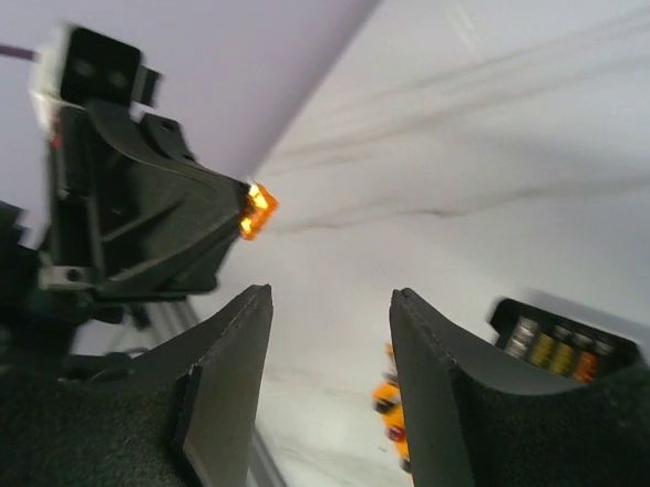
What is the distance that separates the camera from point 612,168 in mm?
315

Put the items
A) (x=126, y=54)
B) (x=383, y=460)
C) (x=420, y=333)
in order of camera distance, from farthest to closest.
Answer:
(x=383, y=460) > (x=126, y=54) > (x=420, y=333)

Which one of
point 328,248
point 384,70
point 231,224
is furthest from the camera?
point 384,70

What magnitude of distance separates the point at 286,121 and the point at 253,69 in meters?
0.10

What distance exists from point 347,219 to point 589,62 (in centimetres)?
27.4

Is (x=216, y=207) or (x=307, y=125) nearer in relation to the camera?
(x=216, y=207)

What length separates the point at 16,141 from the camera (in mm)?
573

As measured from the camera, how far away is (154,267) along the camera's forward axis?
178 millimetres

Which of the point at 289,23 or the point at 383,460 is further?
the point at 289,23

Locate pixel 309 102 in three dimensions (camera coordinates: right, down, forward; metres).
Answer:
(-0.024, -0.222, 0.686)

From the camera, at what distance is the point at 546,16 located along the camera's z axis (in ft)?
1.41

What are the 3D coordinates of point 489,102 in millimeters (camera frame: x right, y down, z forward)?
(164, -141, 427)

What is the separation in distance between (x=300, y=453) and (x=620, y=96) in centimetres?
40.0

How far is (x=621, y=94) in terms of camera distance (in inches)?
13.22

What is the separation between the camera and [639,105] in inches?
12.67

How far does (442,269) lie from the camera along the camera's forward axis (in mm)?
373

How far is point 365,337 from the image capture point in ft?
1.30

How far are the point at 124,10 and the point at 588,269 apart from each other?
0.60 metres

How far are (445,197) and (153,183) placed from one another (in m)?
0.29

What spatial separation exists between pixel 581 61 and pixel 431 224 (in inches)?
7.67

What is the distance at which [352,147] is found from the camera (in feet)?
1.80

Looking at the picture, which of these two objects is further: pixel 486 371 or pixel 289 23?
pixel 289 23

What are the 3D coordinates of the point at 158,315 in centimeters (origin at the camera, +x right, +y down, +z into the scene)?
(-25.2, 11.0, 66.5)
